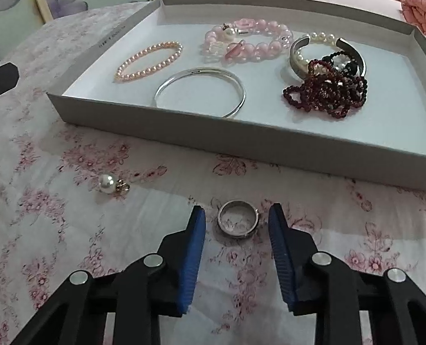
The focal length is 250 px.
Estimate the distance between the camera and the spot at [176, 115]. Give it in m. Approx. 0.132 m.
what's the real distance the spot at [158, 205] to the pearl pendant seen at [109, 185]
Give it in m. Approx. 0.034 m.
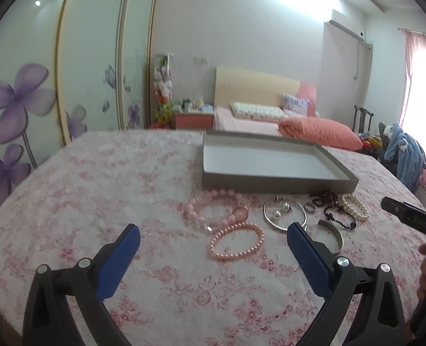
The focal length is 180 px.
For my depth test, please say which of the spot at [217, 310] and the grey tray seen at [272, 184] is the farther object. The grey tray seen at [272, 184].
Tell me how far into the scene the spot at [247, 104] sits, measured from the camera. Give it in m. Approx. 2.112 m.
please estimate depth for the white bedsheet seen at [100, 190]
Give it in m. Approx. 0.249 m.
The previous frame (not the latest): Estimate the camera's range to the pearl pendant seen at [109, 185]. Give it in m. Approx. 0.145 m.
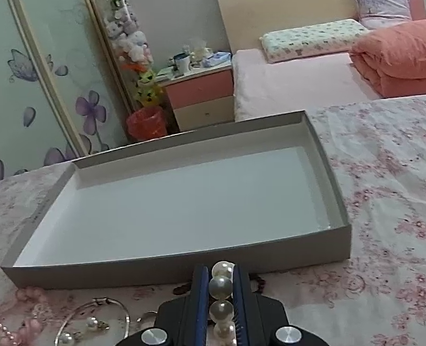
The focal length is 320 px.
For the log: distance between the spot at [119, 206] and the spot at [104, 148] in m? Approx. 1.730 m.
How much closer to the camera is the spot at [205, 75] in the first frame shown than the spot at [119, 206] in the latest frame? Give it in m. 0.161 m.
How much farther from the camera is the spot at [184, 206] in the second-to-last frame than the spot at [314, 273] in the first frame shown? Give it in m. 0.168 m.
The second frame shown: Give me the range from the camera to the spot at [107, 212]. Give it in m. Approx. 0.212 m.
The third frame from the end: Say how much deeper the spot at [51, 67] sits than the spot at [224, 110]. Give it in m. Approx. 0.100 m.
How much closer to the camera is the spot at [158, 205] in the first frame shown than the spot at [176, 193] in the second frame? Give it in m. 0.123 m.
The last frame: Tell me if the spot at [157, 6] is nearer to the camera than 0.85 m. Nope.
